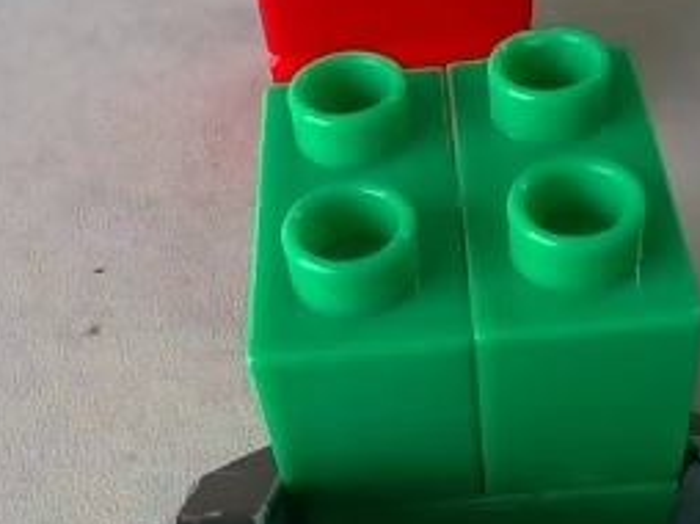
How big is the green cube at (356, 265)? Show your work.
True size ~ 3.9 cm
Edges: (345, 53), (369, 499)
Size in the image = sqrt((369 - 345)**2 + (499 - 53)**2) = 447 px
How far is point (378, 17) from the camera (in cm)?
13.1
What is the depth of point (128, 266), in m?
0.14
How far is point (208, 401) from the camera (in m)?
0.12
